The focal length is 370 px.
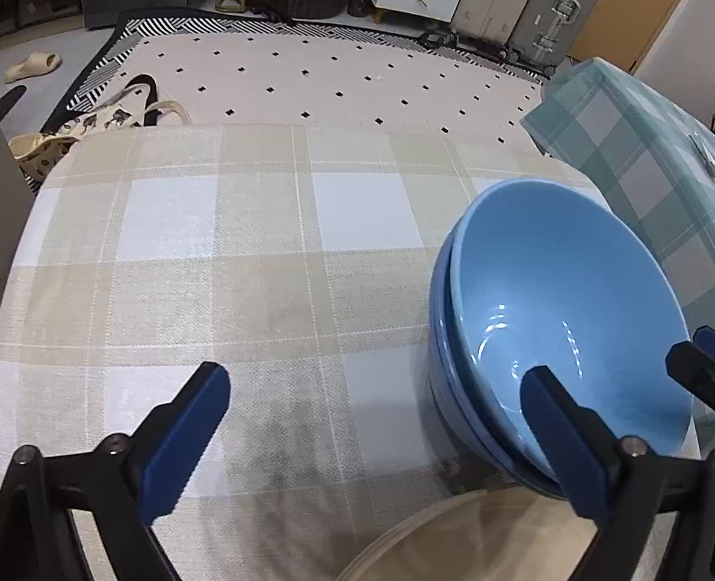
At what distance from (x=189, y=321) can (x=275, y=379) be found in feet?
0.235

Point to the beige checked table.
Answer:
[262,257]

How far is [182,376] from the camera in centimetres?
21.3

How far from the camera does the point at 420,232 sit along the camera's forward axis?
31.7 centimetres

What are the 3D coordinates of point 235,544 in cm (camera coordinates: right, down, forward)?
(-7.3, 15.1, 16.9)

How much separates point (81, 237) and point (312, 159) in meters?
0.227

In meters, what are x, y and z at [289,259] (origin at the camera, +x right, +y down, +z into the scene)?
(-0.052, -0.023, 0.275)

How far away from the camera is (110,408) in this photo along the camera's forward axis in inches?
7.39

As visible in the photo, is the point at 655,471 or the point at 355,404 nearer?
the point at 655,471

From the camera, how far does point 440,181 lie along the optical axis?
1.170ft

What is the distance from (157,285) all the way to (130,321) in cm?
3.3

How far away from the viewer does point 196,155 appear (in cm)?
30.3

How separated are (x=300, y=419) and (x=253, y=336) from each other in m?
0.064

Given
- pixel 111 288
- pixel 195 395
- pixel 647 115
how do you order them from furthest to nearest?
pixel 647 115 > pixel 111 288 > pixel 195 395

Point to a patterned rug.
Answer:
(322,76)

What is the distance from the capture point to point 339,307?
0.264 meters

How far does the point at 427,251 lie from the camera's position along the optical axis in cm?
30.8

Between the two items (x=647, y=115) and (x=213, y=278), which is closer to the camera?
(x=213, y=278)

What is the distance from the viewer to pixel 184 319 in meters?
0.232
